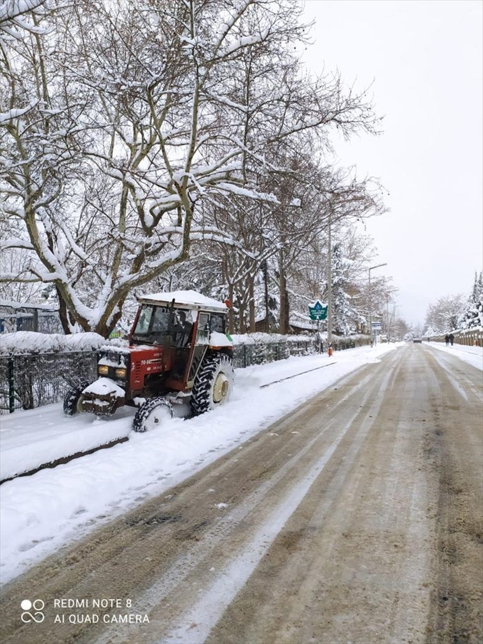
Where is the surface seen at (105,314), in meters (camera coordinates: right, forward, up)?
(-4.01, 12.55, 0.23)

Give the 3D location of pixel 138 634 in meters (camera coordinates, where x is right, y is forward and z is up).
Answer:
(-0.57, 2.34, -1.72)

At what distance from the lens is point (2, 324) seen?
1742cm

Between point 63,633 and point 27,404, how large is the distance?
7195 millimetres

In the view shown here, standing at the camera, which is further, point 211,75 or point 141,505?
point 211,75

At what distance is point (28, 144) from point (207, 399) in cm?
900

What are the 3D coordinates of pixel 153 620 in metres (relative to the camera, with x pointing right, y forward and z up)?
(-0.51, 2.46, -1.73)

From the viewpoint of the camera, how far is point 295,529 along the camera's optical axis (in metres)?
3.57

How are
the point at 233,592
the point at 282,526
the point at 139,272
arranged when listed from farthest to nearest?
the point at 139,272 > the point at 282,526 > the point at 233,592

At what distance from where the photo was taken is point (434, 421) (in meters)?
7.82

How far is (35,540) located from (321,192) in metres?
10.8

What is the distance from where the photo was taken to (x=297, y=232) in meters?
14.5

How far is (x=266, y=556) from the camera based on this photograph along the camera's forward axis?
10.3ft

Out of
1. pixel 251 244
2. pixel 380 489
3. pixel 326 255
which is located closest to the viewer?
pixel 380 489

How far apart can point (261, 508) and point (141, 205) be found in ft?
32.4

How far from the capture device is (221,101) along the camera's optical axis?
31.0ft

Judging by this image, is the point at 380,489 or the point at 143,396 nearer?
the point at 380,489

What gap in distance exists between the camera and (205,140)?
11094mm

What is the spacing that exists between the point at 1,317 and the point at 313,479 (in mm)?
17172

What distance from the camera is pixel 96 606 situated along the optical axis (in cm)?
261

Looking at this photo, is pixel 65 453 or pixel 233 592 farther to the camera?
pixel 65 453

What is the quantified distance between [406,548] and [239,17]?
957 cm

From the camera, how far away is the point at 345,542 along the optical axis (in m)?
3.34
